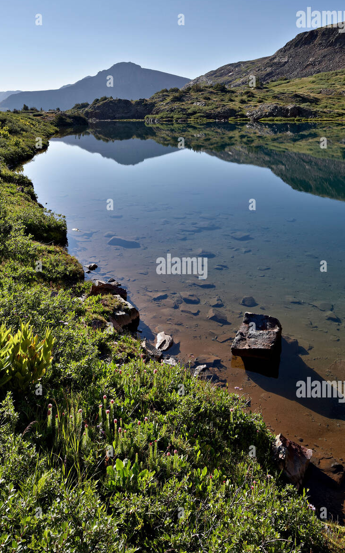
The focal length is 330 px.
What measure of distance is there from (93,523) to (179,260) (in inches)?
620

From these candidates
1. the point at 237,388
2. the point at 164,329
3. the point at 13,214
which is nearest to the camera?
the point at 237,388

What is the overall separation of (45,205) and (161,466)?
94.1ft

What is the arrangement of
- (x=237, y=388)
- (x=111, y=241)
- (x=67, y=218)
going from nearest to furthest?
(x=237, y=388), (x=111, y=241), (x=67, y=218)

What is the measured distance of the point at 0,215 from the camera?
15.7m

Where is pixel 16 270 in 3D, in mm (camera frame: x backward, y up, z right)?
(-11227, 185, -5148)

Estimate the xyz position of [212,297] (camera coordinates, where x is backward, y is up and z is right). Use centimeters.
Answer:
(-1477, -93, 178)

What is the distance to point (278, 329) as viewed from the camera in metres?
10.9

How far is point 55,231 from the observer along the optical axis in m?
18.6

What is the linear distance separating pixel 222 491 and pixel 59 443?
251 centimetres

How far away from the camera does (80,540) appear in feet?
11.1

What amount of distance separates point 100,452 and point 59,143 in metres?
82.2

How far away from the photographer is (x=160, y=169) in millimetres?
49027

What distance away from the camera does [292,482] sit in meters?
6.09

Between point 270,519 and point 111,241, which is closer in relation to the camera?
point 270,519

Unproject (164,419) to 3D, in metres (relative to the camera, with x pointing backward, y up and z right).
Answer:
(-5.97, -2.59, -0.14)

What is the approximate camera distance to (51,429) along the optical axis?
5.20 m

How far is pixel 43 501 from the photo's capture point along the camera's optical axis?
12.8ft

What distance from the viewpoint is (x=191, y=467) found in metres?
5.13

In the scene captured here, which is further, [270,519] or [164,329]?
[164,329]

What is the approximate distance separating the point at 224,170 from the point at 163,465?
45.6m

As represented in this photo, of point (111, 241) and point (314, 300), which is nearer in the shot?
point (314, 300)

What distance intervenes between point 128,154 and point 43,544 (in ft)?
213
